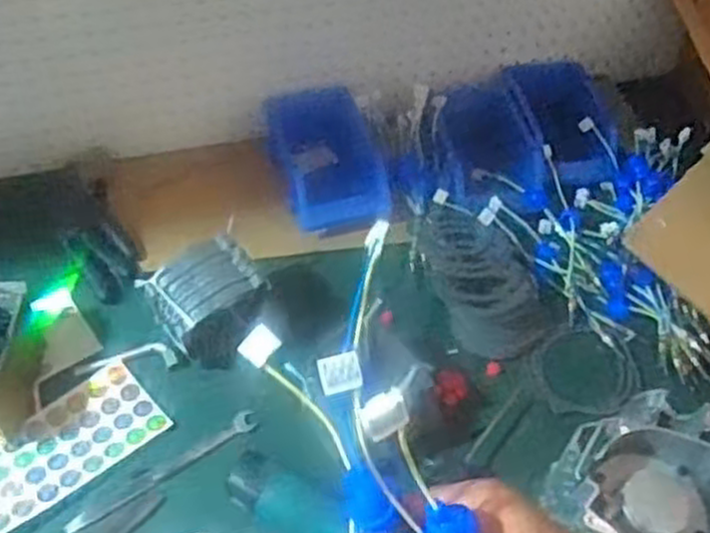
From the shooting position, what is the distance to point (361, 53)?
3.333 ft

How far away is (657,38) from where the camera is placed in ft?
3.547

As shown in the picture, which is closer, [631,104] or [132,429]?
[132,429]

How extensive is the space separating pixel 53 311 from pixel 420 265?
1.395 ft

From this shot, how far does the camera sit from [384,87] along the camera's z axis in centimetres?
104.8

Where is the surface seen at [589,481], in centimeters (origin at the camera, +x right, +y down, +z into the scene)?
(17.9, 16.4, 59.8)

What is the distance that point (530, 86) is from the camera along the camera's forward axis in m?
1.069

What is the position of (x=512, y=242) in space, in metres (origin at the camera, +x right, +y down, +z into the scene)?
(0.187, -0.029, 0.944)

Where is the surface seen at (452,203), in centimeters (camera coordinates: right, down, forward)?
(11.9, -7.7, 97.5)

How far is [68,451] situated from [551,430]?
1.658ft

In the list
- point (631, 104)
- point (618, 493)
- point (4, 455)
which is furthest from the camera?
point (631, 104)

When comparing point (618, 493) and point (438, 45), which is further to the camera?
point (438, 45)

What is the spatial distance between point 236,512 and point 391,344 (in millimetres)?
231

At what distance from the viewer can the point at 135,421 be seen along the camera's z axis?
821mm

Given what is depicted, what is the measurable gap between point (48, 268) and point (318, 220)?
31.9 cm

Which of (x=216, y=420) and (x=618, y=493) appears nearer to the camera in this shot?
(x=618, y=493)

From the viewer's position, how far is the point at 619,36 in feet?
3.561

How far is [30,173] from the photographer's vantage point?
3.225 ft

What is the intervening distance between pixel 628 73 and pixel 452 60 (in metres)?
0.258

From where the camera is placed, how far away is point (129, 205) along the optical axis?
97.1cm

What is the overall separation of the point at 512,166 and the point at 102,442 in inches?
22.85

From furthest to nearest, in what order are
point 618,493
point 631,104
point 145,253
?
1. point 631,104
2. point 145,253
3. point 618,493

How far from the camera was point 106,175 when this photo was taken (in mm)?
985
